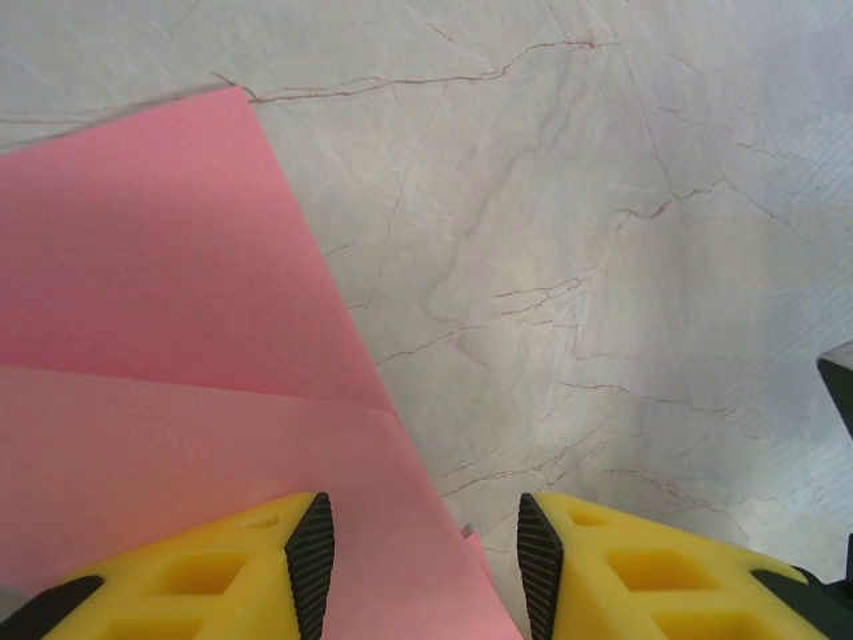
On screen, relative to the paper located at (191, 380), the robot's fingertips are lower.
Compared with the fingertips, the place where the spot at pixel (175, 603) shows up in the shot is lower.
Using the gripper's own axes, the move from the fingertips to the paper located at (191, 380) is 3.6 centimeters left, 2.9 centimeters up and 0.0 centimeters forward.
